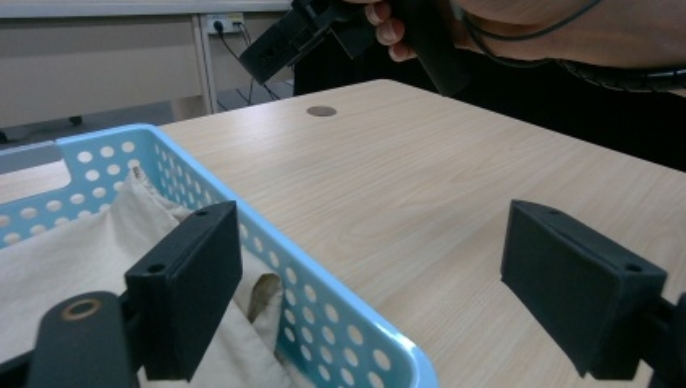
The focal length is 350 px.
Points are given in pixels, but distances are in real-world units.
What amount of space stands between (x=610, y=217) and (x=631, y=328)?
37.1cm

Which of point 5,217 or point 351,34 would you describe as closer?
point 351,34

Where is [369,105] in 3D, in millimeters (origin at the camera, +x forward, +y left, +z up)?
(609, -48, 154)

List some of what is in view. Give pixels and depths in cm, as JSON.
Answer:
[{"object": "bare desk", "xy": [421, 186], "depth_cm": 39.0}, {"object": "beige cloth", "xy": [71, 259], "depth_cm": 21.3}, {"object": "basket", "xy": [324, 304], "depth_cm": 16.1}]

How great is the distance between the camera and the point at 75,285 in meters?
0.205

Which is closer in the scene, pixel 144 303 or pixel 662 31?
pixel 144 303

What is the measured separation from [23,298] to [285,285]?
0.448 feet

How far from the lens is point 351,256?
29.1 cm

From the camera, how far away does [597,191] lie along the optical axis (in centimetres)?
40.2

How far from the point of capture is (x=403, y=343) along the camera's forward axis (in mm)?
132

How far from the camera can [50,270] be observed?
0.653 ft

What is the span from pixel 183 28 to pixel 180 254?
5.612 ft

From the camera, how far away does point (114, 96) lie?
1.437m

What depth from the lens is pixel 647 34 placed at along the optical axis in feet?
0.575

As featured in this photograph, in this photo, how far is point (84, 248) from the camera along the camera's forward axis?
0.732ft

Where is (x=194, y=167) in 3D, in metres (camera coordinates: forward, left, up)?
(0.234, 0.098, 0.018)

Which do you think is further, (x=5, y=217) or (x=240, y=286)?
(x=5, y=217)

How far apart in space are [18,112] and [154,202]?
1.505 metres
